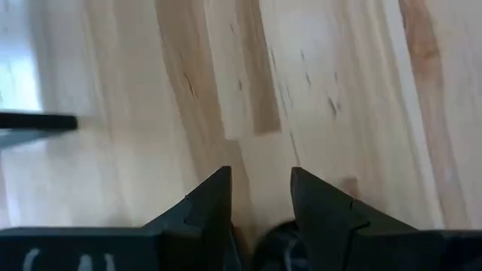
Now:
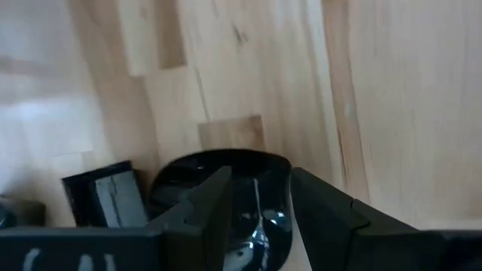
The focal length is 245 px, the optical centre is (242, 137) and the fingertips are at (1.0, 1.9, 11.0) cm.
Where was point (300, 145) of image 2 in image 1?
[398, 206]
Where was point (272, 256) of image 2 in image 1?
out of view
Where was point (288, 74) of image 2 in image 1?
[384, 140]
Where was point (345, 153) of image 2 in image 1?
[447, 214]
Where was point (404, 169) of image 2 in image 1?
out of view
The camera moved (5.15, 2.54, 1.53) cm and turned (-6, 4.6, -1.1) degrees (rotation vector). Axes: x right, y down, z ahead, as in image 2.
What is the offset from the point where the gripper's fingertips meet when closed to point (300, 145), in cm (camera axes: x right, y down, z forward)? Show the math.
In image 1: (398, 206)
Lens distortion: small
With the camera's turn undone = (398, 206) rotated by (6, -4.6, 1.1) degrees = (367, 179)
Parallax in x = 367 - 300 = 67 px
Pixels from centre = 367 - 242 = 125 px
Depth = (focal length · move right - pixels from centre · move ahead) / parallax = (245 · 5.15 - 125 · 1.53) / 67 = (1261.75 - 191.25) / 67 = 1070.5 / 67 = 16.0 cm
Right of the camera = (x - centre x) · depth / focal length = (300 - 242) · 16.0 / 245 = 3.8 cm
Down from the camera = (y - centre y) · depth / focal length = (145 - 137) · 16.0 / 245 = 0.5 cm
From the fingertips = (right, down, depth) - fingertips = (3.8, 0.5, 16.0) - (1.0, 1.9, 11.0) = (2.8, -1.4, 5.0) cm
Would closing now pinch that exact spot? no
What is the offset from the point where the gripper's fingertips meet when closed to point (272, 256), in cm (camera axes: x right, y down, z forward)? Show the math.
In image 1: out of view, so can't triangulate
Depth ≈ 14.7 cm
Right of the camera = (x - centre x) · depth / focal length = (272 - 242) · 14.7 / 245 = 1.8 cm
Down from the camera = (y - centre y) · depth / focal length = (256 - 137) · 14.7 / 245 = 7.1 cm
From the fingertips = (right, down, depth) - fingertips = (1.8, 7.1, 14.7) - (1.0, 1.9, 11.0) = (0.8, 5.2, 3.7) cm
Would closing now pinch that exact spot? no
